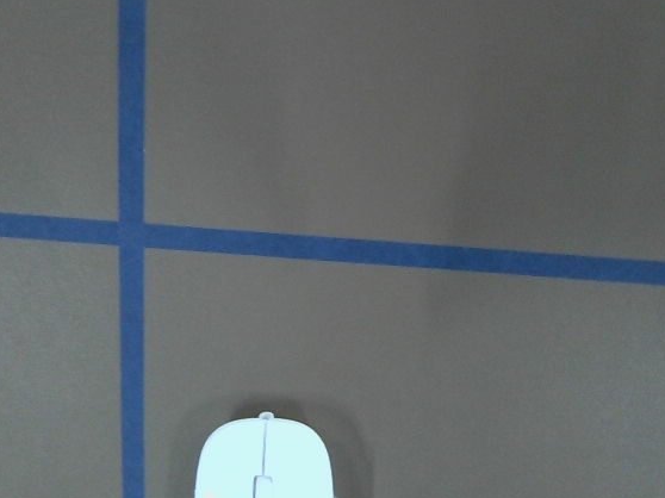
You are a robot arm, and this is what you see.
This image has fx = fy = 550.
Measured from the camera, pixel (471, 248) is 219 mm away.
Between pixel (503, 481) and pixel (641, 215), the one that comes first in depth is pixel (641, 215).
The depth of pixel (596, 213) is 214 mm.
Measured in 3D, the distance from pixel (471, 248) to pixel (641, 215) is 67 mm.
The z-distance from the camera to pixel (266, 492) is 226 mm.
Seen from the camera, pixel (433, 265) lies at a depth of 220 mm.
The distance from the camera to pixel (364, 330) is 227 mm.
